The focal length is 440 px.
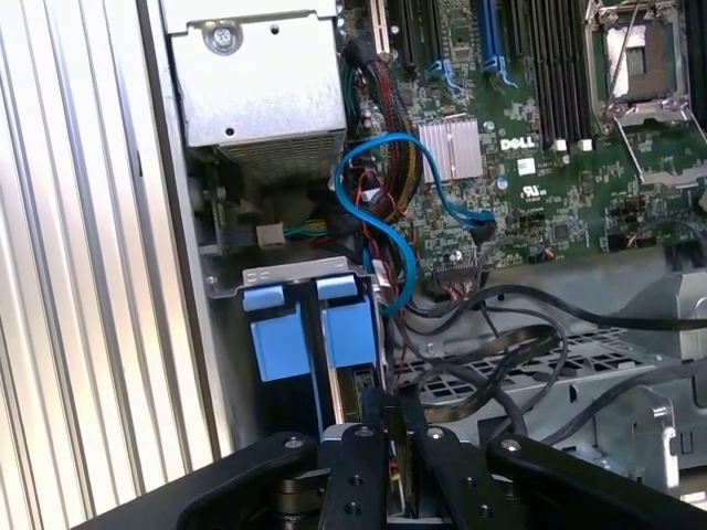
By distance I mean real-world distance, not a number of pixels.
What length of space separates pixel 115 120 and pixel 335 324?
0.255 meters

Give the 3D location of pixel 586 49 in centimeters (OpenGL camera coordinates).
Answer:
(17.5, 16.6, -32.5)

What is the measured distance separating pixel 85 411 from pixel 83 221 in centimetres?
14.4

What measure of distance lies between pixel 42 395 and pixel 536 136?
0.419 metres

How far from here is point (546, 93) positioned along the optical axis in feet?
1.061

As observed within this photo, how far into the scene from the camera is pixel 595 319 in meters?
0.322

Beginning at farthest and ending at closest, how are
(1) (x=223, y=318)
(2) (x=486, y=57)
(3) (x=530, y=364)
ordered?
(2) (x=486, y=57), (3) (x=530, y=364), (1) (x=223, y=318)

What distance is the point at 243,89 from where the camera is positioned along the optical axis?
167 mm

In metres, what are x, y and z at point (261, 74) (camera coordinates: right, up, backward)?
(-0.035, 0.075, -0.167)

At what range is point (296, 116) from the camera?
16.9 centimetres

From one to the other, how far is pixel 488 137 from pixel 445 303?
0.128m

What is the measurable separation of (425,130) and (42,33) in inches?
11.22

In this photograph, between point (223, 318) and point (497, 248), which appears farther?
point (497, 248)

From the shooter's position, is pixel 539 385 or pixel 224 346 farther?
pixel 539 385

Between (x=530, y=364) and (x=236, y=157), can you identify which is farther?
(x=530, y=364)

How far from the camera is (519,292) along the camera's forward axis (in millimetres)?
345

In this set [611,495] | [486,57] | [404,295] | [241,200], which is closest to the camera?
[611,495]

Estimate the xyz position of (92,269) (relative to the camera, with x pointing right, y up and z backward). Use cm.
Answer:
(-19.5, 0.1, -32.4)

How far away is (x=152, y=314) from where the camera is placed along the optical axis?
33.2 cm

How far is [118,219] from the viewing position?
32.5cm

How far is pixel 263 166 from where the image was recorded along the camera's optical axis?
22.5 centimetres

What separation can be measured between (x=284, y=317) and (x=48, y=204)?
245 millimetres

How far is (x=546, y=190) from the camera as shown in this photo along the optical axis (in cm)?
33.2
